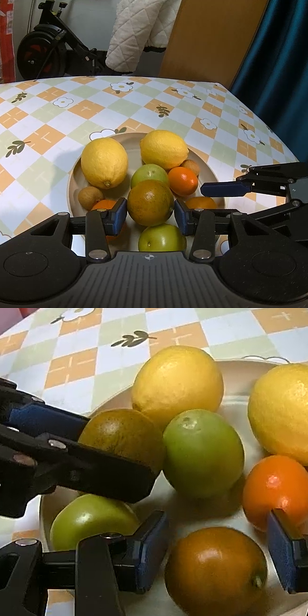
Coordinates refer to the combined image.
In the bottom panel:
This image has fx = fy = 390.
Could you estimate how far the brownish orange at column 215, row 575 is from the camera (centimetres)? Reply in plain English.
Measured from the camera, the brownish orange at column 215, row 575 is 13.0 cm away.
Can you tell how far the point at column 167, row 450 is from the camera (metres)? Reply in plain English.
From the viewpoint of this photo, the point at column 167, row 450 is 0.197 m away.
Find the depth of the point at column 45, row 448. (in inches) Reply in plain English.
The point at column 45, row 448 has a depth from the camera of 5.3 in.
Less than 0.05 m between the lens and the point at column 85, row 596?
nope
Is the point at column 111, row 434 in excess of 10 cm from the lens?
yep
